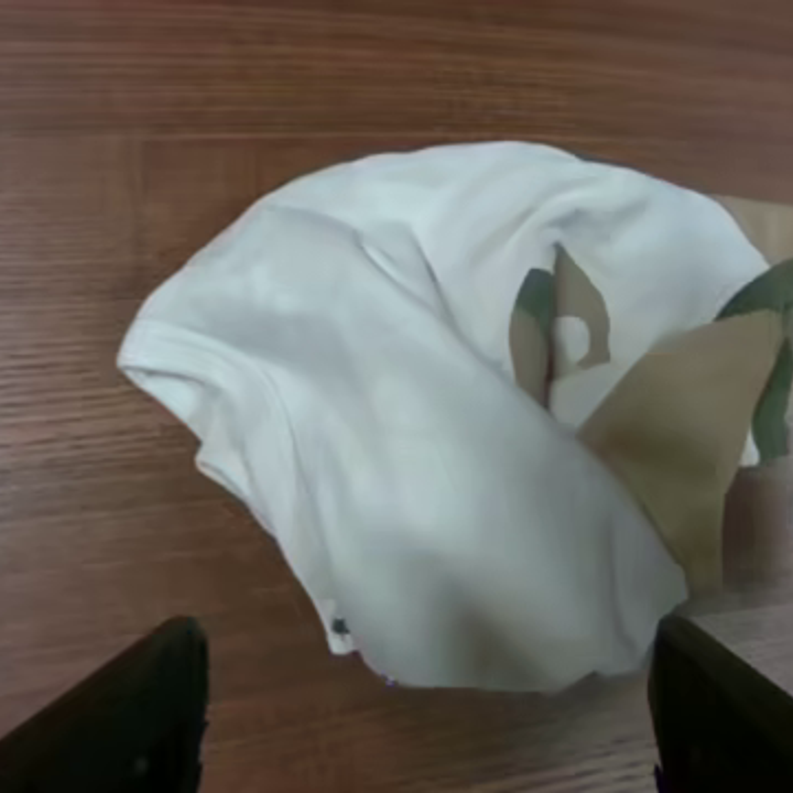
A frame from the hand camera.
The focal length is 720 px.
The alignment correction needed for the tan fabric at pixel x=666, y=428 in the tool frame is 3.3 in to the right and 2.0 in down.
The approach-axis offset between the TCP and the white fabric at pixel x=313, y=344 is 4.9 in.
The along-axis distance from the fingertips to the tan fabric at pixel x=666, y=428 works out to 6.1 in.
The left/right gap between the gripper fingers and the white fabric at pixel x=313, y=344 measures 1.4 in to the left.
